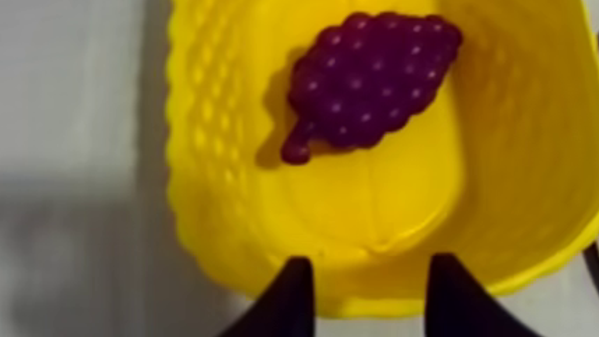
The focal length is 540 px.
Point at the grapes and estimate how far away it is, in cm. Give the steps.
Pixel: (370, 80)
Edge pixels: (352, 14), (381, 139)
Size in pixels = √((381 − 352)² + (139 − 14)²) = 128 px
Actual size ≈ 7.1 cm
Distance = focal length × actual size ÷ size in pixels = 540 × 7.1 ÷ 128 = 30.0 cm
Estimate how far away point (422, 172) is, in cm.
32.8
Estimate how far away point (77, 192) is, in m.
0.30
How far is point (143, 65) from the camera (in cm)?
31.9
